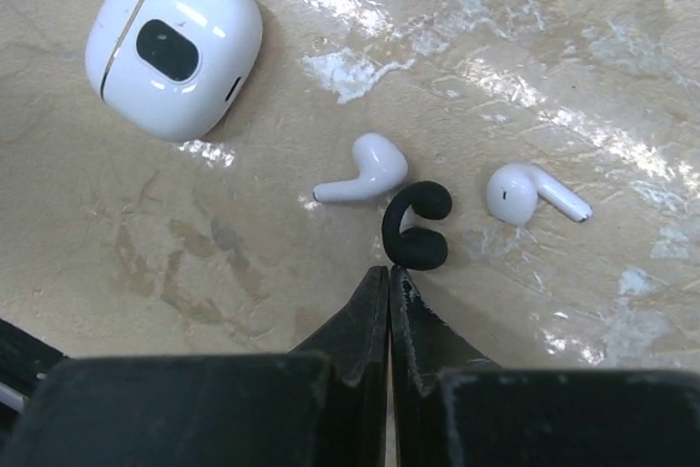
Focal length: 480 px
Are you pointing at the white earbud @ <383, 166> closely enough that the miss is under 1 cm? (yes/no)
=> No
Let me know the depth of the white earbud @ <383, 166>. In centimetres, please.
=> 14.0 cm
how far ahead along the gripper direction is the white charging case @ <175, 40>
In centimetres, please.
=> 4.2 cm
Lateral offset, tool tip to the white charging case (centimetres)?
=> 6.0 cm left
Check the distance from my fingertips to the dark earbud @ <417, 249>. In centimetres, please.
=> 1.4 cm
